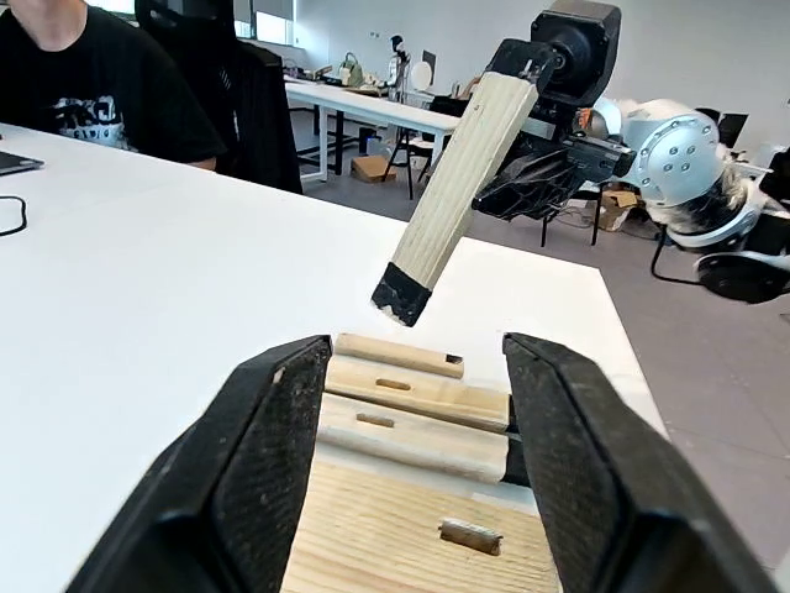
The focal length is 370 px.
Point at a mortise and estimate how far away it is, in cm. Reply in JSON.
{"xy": [464, 534], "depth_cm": 23.0}
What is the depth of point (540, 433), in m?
0.078
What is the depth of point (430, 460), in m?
0.273
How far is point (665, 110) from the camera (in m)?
0.255
